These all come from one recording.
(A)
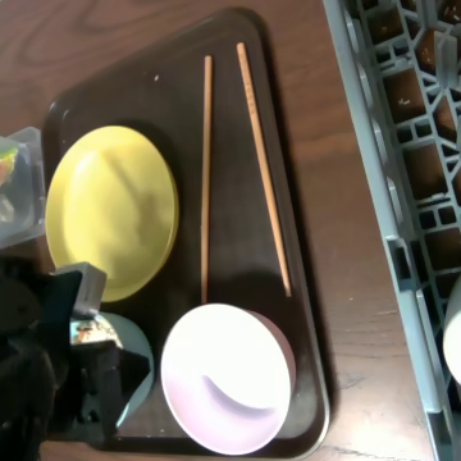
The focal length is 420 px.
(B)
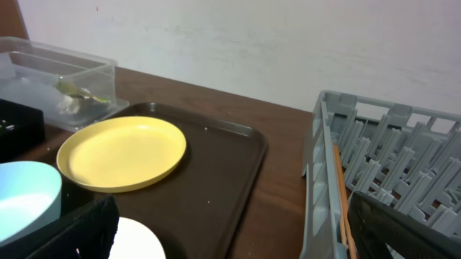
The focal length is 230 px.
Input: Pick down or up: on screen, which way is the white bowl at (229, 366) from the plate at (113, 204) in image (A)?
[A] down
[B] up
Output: A
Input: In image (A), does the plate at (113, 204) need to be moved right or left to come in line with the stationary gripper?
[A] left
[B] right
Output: B
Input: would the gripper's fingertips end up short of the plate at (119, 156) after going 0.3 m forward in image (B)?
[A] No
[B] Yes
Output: A
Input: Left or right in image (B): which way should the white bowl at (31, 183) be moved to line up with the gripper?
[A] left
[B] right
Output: B
